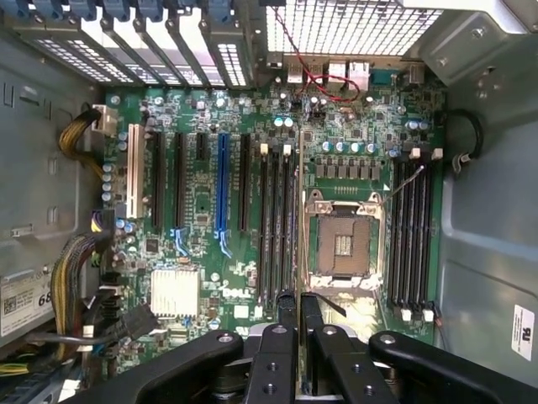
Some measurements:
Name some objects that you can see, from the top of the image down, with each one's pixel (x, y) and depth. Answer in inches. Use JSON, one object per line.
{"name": "black cable", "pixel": [472, 119], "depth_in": 10.1}
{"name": "white expansion slot", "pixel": [136, 133], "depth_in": 11.7}
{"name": "black memory slot", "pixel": [245, 140], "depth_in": 12.0}
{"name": "black yellow cable bundle", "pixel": [68, 140], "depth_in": 9.7}
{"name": "black memory slot", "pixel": [159, 146], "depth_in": 12.0}
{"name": "blue expansion slot", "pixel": [224, 152], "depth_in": 12.0}
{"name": "black memory slot", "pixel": [180, 167], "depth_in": 12.1}
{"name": "black memory slot", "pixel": [429, 175], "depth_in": 12.0}
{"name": "black memory slot", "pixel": [415, 186], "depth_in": 12.1}
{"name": "black memory slot", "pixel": [406, 193], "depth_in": 12.1}
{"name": "green motherboard", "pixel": [223, 203], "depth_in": 12.0}
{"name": "black memory slot", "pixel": [285, 236], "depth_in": 12.3}
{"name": "black memory slot", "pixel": [273, 270], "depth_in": 12.3}
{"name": "black memory slot", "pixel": [421, 270], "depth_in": 12.2}
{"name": "black memory slot", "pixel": [394, 272], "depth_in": 12.3}
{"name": "black memory slot", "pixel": [261, 285], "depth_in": 12.3}
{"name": "black yellow cable bundle", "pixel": [66, 303], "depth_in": 9.4}
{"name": "black cable", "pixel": [36, 337], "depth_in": 9.3}

